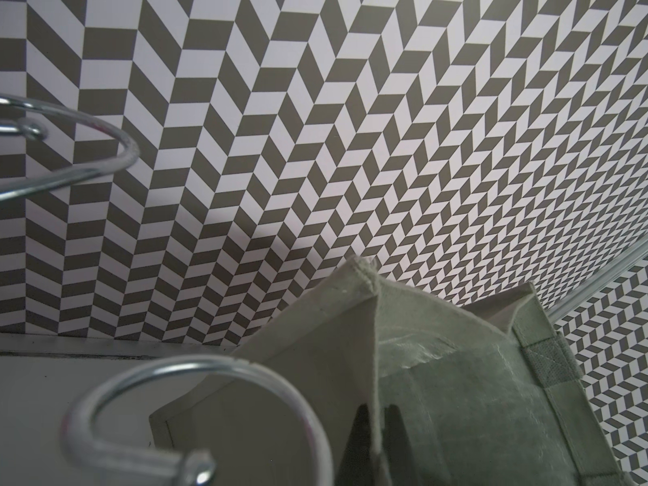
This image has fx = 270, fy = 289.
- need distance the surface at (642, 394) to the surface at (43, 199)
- It comes to 107.2 cm.
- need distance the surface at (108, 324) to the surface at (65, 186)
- It comes to 17.8 cm.
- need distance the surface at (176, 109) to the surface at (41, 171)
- It comes to 12.0 cm.
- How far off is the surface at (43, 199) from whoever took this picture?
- I'd say 27.4 cm.
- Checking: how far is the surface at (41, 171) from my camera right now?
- Approximately 26.0 cm.
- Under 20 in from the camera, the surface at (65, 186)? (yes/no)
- Yes
